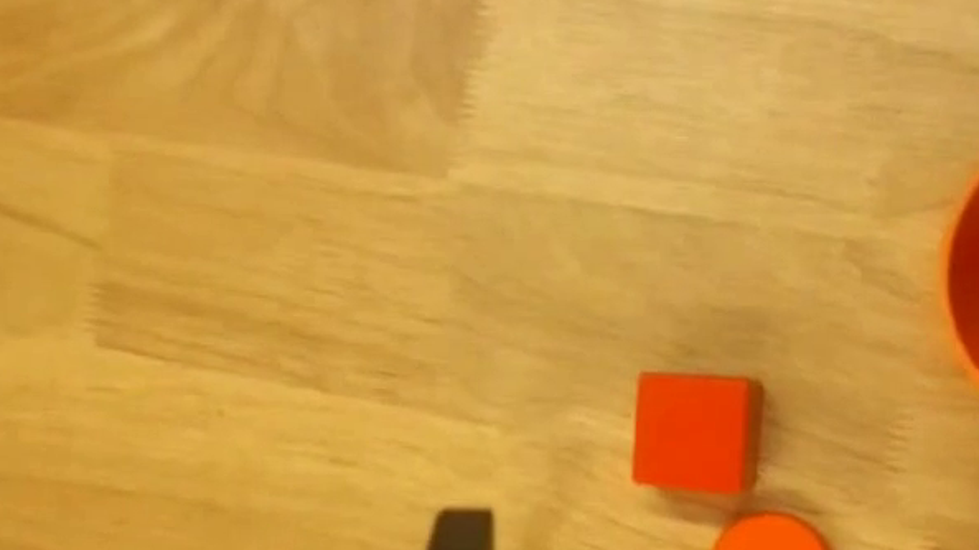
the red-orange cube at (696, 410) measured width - 3.5 centimeters.
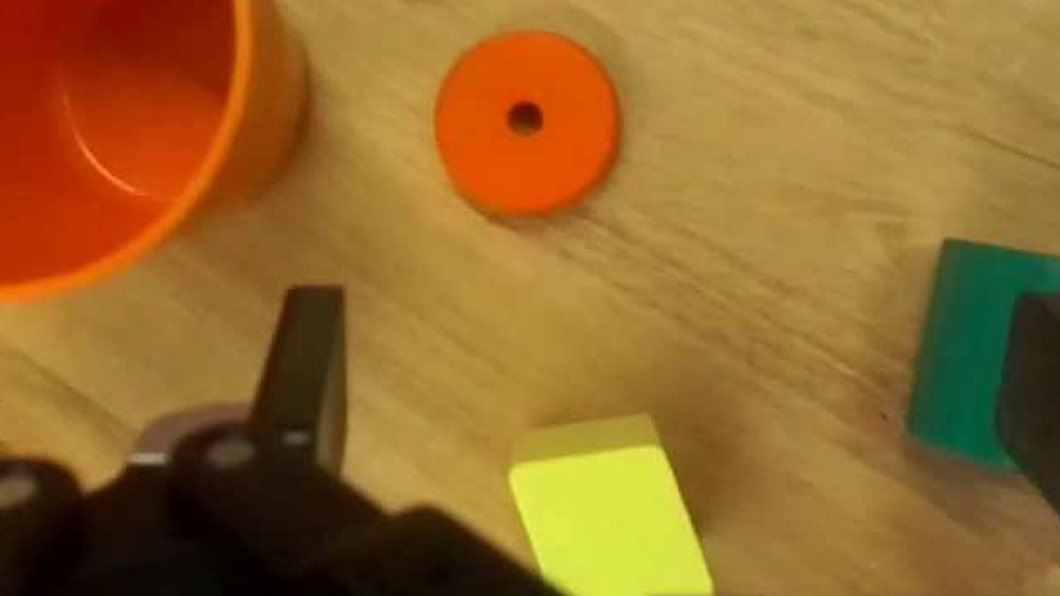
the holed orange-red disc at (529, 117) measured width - 3.6 centimeters.
